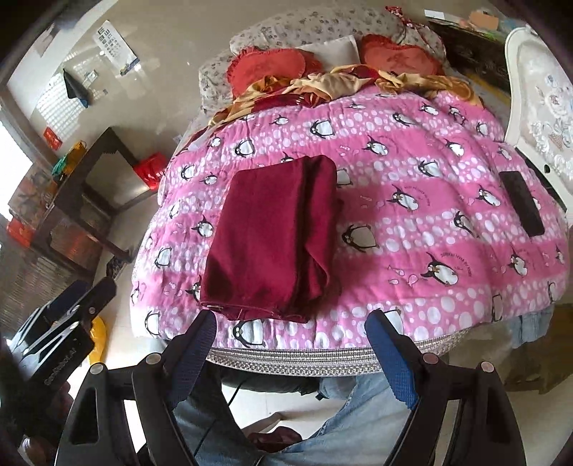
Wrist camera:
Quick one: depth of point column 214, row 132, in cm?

Depth: 53.8cm.

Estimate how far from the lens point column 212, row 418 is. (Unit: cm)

Its depth is about 26.9cm.

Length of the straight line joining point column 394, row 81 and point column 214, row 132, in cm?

roughly 53.3cm

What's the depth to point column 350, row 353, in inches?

10.1in or so.

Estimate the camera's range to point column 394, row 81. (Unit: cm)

It's roughly 41.6cm from the lens.

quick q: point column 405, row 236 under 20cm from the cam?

No

